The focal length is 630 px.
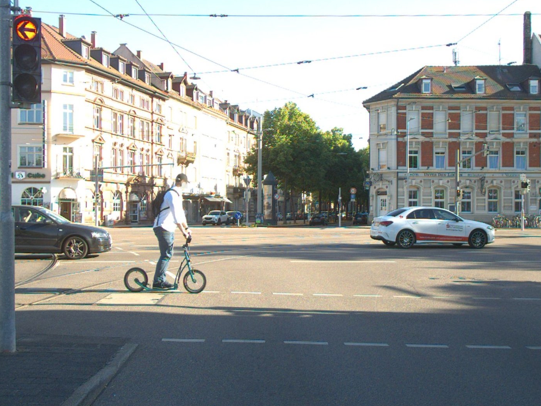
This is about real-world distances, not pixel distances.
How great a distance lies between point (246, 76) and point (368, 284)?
9925 millimetres

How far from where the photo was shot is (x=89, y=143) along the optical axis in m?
59.7

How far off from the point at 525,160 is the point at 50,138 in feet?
144

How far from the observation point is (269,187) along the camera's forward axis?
65.1 metres

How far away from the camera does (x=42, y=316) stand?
8072 millimetres

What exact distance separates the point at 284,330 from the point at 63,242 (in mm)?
10793

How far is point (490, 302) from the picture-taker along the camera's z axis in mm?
10250

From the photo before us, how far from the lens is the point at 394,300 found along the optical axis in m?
10.2

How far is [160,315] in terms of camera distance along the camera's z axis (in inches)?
328

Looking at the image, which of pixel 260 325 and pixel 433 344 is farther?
pixel 260 325

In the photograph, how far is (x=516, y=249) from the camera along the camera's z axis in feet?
71.2

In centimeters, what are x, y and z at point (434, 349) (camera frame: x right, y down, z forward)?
(178, 152, 684)

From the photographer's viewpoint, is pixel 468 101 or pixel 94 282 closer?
pixel 94 282

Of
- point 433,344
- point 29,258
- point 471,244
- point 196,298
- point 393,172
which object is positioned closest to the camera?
point 433,344

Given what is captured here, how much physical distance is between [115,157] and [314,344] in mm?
61133

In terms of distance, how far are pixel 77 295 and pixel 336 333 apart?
14.9 ft

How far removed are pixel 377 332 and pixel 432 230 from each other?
15.3 metres

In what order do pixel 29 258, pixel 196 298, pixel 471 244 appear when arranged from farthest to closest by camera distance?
pixel 471 244 → pixel 29 258 → pixel 196 298

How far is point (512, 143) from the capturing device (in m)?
58.4

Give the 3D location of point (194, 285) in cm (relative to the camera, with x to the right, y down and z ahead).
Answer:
(-126, 130, 1032)

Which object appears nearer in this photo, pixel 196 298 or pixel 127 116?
pixel 196 298

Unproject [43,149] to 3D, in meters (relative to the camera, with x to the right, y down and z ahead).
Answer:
(-20.73, -4.61, 57.01)

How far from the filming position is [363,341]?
23.5 feet
